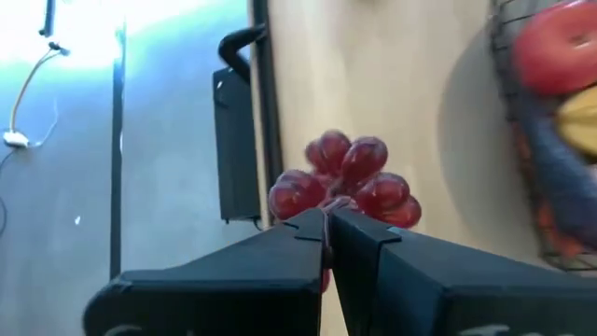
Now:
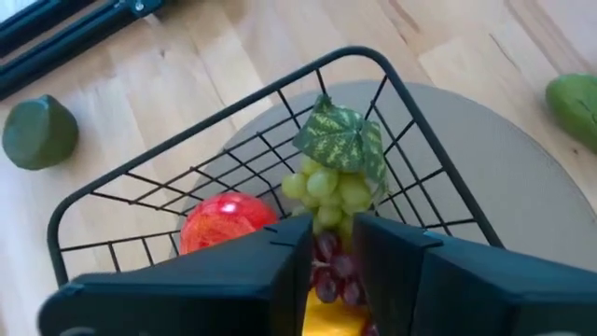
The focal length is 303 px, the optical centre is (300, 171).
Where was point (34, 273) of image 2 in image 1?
[322, 67]
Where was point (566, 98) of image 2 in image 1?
out of view
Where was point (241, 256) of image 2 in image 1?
on the gripper
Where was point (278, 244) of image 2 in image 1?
on the gripper
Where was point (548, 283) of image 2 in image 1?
on the gripper
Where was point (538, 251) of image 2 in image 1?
out of view
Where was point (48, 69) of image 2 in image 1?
out of view
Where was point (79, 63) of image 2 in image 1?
out of view
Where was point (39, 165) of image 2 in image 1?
out of view
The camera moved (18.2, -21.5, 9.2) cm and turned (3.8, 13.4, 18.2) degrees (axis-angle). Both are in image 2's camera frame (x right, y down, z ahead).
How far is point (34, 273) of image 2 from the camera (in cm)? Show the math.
Same point in image 1: (322, 67)
Lens distortion: small
Corrected for the turn = (322, 67) rotated by (-3.8, -13.4, -18.2) degrees = (221, 96)
Disparity in x = 221 - 34 = 187 px
Pixels from centre = 221 - 300 = -79 px
Depth = (focal length * move right - pixels from centre * move ahead) / disparity = (303 * 18.2 - (-79) * 9.2) / 187 = (5514.6 - (-726.8)) / 187 = 6241.4 / 187 = 33.4 cm
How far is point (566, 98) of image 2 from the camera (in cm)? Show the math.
Same point in image 1: out of view, so can't triangulate
Estimated depth ~ 22.6 cm
